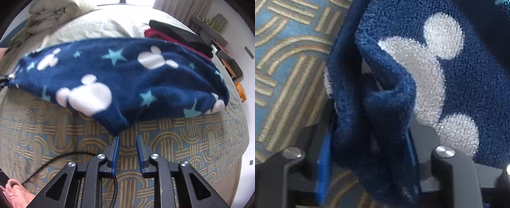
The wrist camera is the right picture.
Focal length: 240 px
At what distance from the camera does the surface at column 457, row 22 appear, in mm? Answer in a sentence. Measured from the camera, the surface at column 457, row 22 is 138 mm away.
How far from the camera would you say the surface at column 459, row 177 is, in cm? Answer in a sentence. Along the camera's viewing axis, the surface at column 459, row 177 is 7.3 cm out.
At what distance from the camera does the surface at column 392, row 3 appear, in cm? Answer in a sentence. The surface at column 392, row 3 appears at a camera distance of 12.5 cm.
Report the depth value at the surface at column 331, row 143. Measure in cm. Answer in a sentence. From the viewpoint of this photo, the surface at column 331, row 143 is 9.5 cm away.
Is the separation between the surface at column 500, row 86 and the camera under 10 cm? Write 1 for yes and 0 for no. 0
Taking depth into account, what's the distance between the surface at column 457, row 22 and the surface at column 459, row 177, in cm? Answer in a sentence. As the crow flies, the surface at column 457, row 22 to the surface at column 459, row 177 is 9.9 cm.
